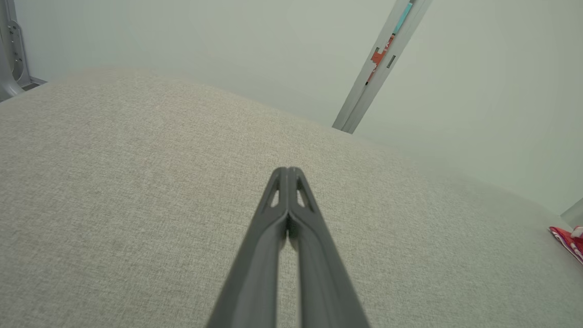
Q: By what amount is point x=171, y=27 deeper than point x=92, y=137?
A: 406 mm
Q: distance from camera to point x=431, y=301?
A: 231 mm
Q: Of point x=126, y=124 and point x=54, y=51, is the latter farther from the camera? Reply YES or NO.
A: YES
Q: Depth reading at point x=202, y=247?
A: 192 mm
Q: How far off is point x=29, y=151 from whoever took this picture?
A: 203 mm
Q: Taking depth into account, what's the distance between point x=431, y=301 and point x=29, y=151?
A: 389 mm
